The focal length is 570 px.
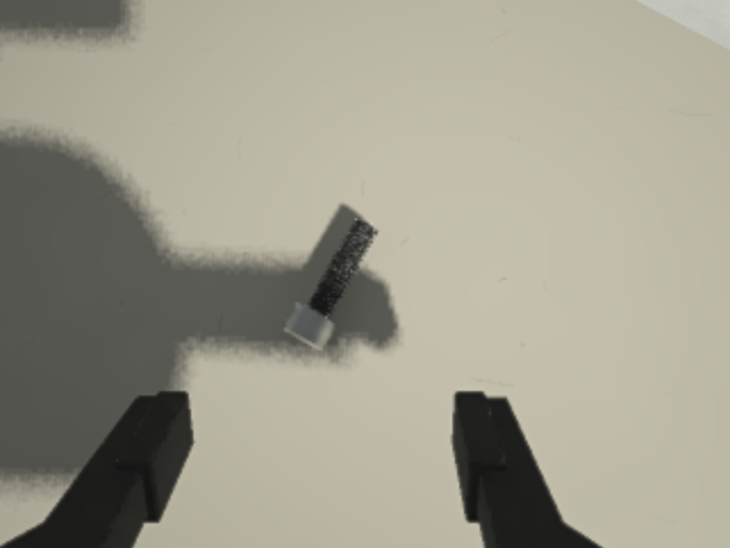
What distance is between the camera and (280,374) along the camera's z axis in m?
0.157

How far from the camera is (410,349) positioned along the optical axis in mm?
154

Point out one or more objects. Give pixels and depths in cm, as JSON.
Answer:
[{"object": "bolt", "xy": [330, 287], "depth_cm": 15.1}]

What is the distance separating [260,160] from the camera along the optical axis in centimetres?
17.2

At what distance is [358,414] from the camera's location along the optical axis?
0.153 m

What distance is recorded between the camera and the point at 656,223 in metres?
0.153

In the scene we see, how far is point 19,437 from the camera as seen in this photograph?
0.162 meters

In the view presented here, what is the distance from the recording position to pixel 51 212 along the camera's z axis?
17.6 centimetres

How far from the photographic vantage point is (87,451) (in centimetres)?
15.9
